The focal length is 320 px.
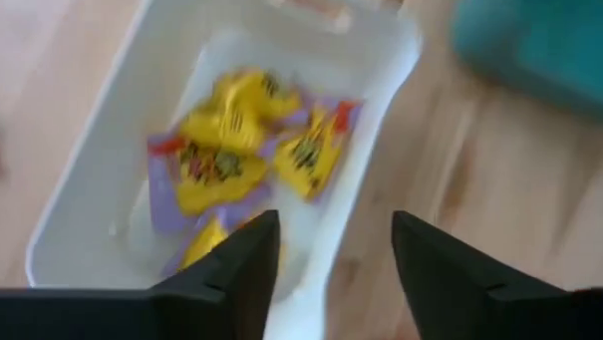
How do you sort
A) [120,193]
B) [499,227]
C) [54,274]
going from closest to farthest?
[54,274] → [120,193] → [499,227]

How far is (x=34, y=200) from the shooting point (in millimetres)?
217

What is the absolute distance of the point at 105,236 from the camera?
17.9 centimetres

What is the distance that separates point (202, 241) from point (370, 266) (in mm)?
123

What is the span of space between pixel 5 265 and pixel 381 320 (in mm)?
256

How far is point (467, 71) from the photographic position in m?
0.263

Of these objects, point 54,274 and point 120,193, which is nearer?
point 54,274

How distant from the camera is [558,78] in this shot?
219mm

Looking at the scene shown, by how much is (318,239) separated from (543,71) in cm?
19.5

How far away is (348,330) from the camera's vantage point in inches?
9.20

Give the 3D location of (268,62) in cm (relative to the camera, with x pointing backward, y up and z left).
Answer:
(-24.3, 8.1, 2.5)

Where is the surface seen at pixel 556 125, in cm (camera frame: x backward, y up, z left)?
(-26.9, 3.9, -22.0)

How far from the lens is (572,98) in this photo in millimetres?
235

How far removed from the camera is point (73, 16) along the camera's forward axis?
0.755 ft

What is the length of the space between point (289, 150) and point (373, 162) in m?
0.076

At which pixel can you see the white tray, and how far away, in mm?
[89,204], 164 mm

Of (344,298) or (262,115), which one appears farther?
(344,298)

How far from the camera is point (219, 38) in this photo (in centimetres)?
24.1
